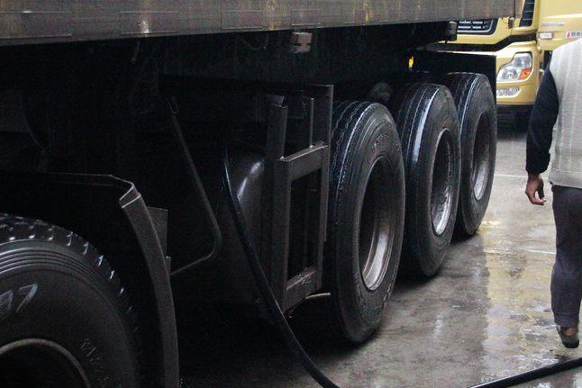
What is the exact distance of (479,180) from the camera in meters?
7.09

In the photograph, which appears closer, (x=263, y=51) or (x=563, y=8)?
(x=263, y=51)

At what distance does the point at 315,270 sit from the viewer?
4053 mm

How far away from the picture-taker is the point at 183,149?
3396mm

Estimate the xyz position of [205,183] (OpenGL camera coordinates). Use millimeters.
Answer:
(-318, 41, -3680)

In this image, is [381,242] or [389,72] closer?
[381,242]

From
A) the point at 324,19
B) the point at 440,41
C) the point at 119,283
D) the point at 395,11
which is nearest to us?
the point at 119,283

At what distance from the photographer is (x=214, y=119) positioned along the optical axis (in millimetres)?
3696

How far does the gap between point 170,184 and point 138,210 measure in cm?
105

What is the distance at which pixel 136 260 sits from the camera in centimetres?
257

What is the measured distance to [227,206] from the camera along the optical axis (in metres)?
3.61

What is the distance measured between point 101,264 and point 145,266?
0.67ft

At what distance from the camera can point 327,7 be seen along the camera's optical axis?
3650 mm

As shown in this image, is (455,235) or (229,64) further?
(455,235)

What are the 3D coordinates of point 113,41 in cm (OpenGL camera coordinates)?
(-52, 44, -286)

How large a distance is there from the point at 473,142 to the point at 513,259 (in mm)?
836

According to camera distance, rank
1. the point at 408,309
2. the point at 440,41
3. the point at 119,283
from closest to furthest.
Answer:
the point at 119,283 → the point at 408,309 → the point at 440,41

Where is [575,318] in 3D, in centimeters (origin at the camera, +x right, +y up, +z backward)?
(131, -57, -453)

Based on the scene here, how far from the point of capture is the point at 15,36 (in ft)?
6.35

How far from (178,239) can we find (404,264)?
2369 millimetres

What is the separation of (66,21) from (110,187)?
1.76 feet

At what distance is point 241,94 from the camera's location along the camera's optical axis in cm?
366

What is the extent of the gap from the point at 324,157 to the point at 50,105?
1413 millimetres
